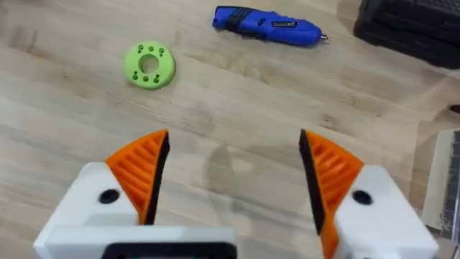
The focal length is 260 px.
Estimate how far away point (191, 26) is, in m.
0.517
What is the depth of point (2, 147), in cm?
47.6
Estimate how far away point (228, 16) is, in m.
0.484
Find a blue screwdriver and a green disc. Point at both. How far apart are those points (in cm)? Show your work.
Blue screwdriver: at (259, 24), depth ≈ 48.2 cm
Green disc: at (152, 80), depth ≈ 48.0 cm
Difference in the image plane ≈ 22.1 cm
Depth difference = 48.2 - 48.0 = 0.2 cm
Distance = √(difference in the image plane² + depth difference²) = √(22.1² + 0.2²) = 22.1 cm
